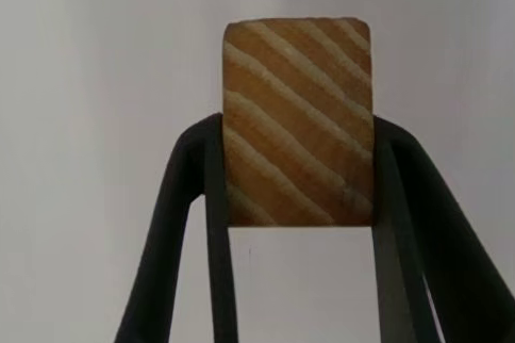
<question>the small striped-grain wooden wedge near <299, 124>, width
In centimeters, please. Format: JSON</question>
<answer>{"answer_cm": 2.5}</answer>
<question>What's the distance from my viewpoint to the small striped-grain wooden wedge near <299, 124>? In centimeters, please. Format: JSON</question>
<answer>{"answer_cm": 11.6}</answer>
